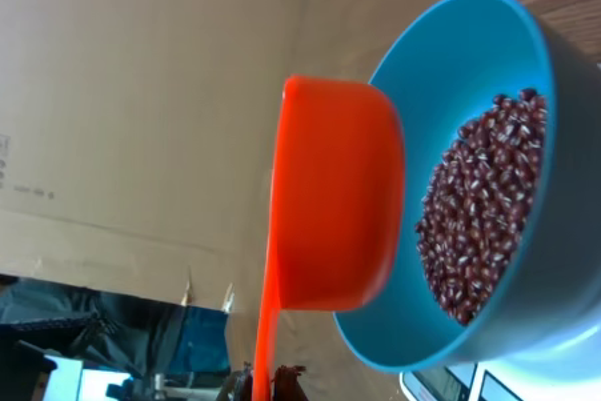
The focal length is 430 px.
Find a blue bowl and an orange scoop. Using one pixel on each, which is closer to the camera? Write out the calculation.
Blue bowl: at (477, 51), depth: about 20.9 cm
Orange scoop: at (337, 180), depth: about 9.7 cm
Depths: 9.7 < 20.9
Closer: orange scoop
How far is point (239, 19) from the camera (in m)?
0.897
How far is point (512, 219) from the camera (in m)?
0.200
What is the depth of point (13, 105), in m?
0.869
